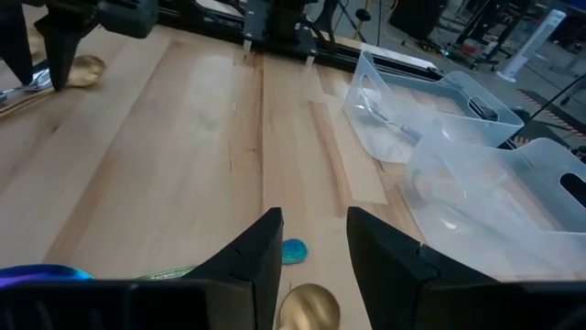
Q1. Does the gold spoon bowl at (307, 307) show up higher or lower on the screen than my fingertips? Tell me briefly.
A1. The gold spoon bowl at (307, 307) is lower in the 2D image.

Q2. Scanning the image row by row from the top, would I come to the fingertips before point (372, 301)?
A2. Yes.

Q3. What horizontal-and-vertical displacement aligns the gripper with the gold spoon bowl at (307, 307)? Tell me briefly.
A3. About 0.000 meters to the left and 0.099 meters down.

